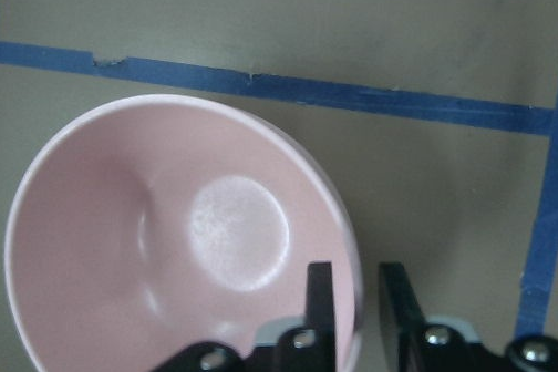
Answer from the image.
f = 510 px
Gripper-to-bowl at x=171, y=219 alignment offset, please.
[1] left by 0.072 m and up by 0.009 m [2] right by 0.072 m and up by 0.009 m
Answer:
1
In gripper-forward terms, how far away is the bowl from the tips?
[1] 0.026 m [2] 0.007 m [3] 0.049 m [4] 0.014 m
Answer:
3
